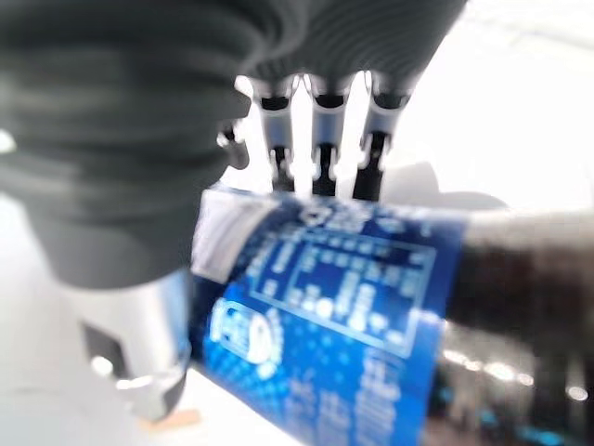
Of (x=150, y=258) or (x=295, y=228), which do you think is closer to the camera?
(x=150, y=258)

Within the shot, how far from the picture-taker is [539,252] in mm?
61

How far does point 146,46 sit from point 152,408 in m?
0.090

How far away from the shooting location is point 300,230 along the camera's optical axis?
3.46 inches

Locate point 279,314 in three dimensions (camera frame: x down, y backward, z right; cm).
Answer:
(2.1, -7.9, -0.1)

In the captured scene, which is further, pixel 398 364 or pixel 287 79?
pixel 287 79

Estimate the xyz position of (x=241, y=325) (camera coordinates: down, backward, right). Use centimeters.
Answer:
(2.6, -8.5, -1.2)

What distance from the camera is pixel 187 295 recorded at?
0.275 ft

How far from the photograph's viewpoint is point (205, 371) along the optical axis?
93 millimetres

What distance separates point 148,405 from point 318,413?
49 millimetres

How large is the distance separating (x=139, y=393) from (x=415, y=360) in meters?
0.071

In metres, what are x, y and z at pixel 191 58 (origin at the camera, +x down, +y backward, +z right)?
(-0.029, -0.048, -0.015)

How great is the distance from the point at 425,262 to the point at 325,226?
0.030 m

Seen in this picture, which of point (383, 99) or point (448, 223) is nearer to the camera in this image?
point (448, 223)

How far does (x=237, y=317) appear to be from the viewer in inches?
3.36

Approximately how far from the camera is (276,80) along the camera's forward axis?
9.3cm

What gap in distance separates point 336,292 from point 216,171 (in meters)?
0.042

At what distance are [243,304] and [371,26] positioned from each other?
7.8 centimetres

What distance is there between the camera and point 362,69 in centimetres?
8.9

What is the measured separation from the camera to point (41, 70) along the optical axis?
40 mm

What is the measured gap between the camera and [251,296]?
3.30 inches
